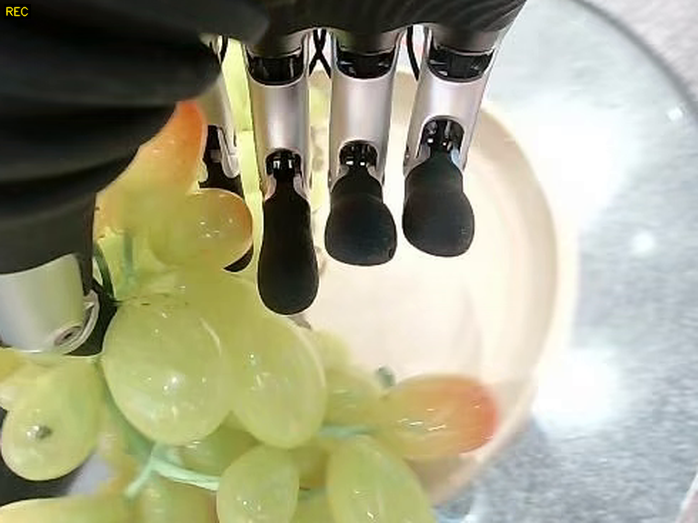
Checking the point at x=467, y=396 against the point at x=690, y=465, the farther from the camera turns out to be the point at x=690, y=465.
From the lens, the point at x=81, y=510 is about 4.4 inches away.
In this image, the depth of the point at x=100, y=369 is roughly 3.5 inches.
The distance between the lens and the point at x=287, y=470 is 3.7 inches.
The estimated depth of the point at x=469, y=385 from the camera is 5.0 inches.
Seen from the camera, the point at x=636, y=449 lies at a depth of 18.6 inches.
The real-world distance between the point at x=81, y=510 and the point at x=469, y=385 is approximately 4.3 inches.
